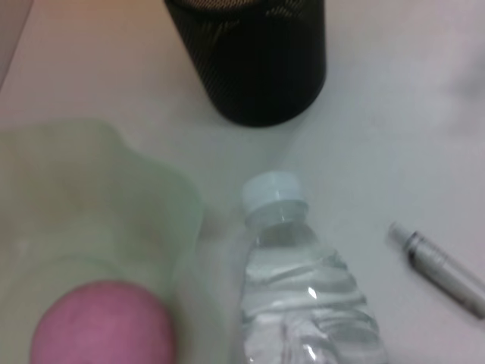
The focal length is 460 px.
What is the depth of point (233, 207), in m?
0.274
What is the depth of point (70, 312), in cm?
21.5
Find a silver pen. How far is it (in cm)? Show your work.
Pixel: (442, 268)
Endpoints: (430, 281), (450, 256)
Span in the image = sqrt((450 - 430)^2 + (281 - 256)^2) = 32 px
True span: about 1.6 cm
Distance = focal length * true span / span in the image = 460 * 1.6 / 32 = 23.0 cm
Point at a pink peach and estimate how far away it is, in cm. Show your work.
Pixel: (101, 325)
Endpoints: (39, 322), (170, 322)
Span in the image = 170 - 39 = 131 px
True span: about 6.1 cm
Distance = focal length * true span / span in the image = 460 * 6.1 / 131 = 21.4 cm
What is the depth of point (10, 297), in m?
0.282
